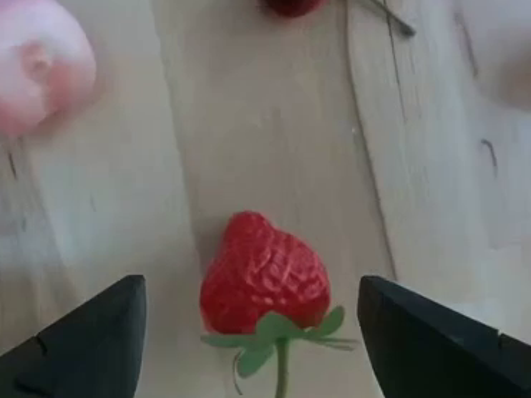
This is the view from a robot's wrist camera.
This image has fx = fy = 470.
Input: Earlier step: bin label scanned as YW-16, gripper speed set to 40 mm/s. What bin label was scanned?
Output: The scanned bin label was YW-16.
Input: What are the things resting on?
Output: They are on a pale, wood-look surface with visible seams.
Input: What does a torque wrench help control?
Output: How tightly a bolt is turned.
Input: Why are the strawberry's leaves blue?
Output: They're green, not blue.
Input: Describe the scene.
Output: Two dark gripper fingers reach in from the bottom corners, on either side of a red strawberry with green leaves and a stem. A pink rounded object sits at the upper left, and part of a dark red round item shows at the top edge. They all rest on a pale surface.
